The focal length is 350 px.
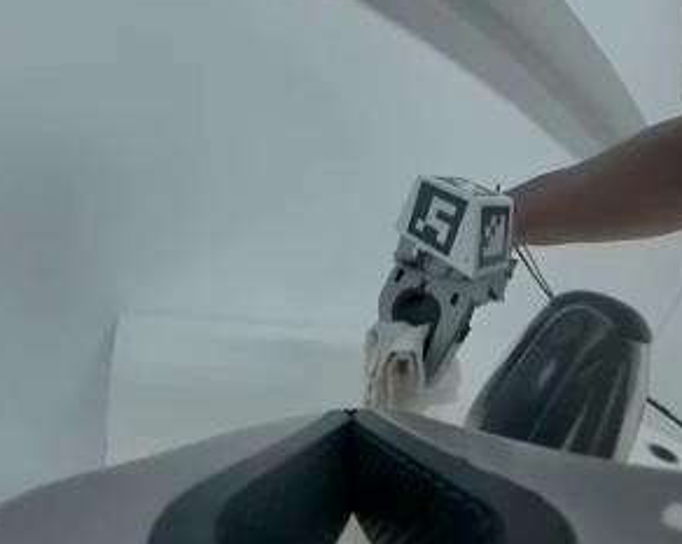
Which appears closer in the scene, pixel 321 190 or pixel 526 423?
pixel 526 423

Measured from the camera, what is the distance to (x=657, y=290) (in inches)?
53.88

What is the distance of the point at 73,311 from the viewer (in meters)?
0.43

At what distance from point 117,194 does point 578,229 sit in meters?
0.55

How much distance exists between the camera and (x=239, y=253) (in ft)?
1.69

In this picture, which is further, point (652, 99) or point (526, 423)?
point (652, 99)

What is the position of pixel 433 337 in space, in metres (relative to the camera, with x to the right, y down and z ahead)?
(0.087, 0.063, 0.326)

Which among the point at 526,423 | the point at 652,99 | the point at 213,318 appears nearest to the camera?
the point at 526,423

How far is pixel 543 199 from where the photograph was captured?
0.32 meters

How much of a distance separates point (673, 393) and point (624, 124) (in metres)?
1.48

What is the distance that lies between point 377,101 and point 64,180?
47.1cm

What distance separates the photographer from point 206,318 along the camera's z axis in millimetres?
522

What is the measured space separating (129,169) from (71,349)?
273mm

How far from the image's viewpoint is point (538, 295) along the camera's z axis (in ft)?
3.09

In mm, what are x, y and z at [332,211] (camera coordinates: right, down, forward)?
(-14, -98, 560)

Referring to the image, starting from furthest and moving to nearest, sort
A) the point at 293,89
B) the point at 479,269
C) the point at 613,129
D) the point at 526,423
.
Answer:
the point at 613,129 > the point at 293,89 > the point at 479,269 > the point at 526,423

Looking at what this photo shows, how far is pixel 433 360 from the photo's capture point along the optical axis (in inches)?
12.67

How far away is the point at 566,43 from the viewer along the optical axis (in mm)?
561

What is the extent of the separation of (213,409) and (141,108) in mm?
375

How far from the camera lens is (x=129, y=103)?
0.39 metres

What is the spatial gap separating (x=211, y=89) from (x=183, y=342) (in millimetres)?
339

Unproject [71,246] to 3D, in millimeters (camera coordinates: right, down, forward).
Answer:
(-359, -29, 406)

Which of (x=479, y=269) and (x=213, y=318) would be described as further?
(x=213, y=318)
